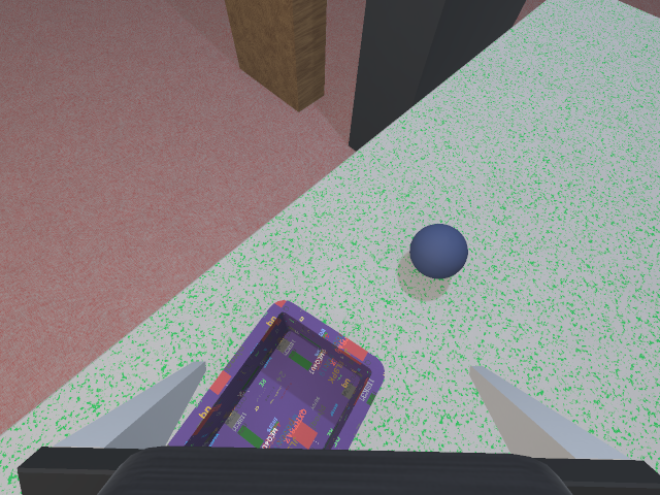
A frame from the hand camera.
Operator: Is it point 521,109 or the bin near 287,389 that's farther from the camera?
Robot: point 521,109
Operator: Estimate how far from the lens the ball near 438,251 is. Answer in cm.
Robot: 22.8
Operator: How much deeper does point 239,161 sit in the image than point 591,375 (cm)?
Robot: 108.2
